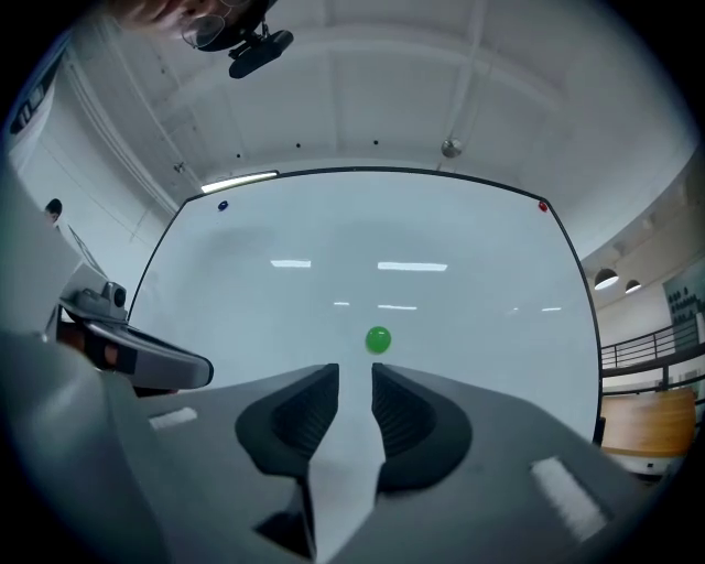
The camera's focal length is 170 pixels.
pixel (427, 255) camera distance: 13 inches
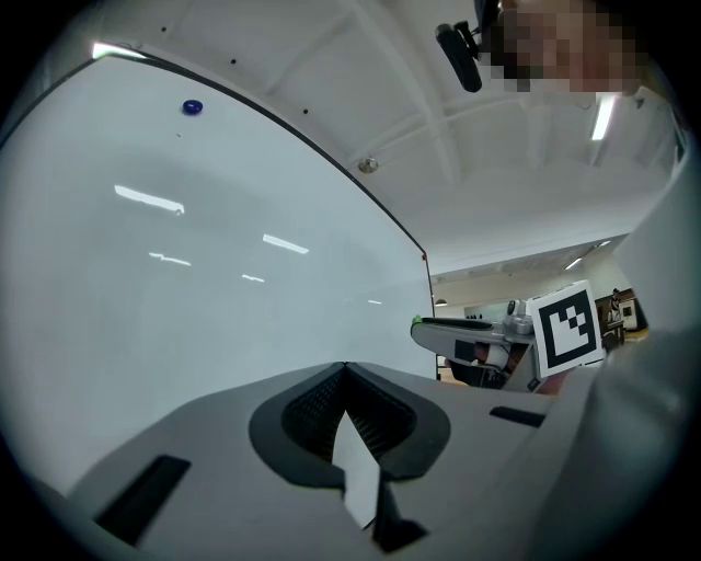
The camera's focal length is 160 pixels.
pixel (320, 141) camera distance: 75 inches
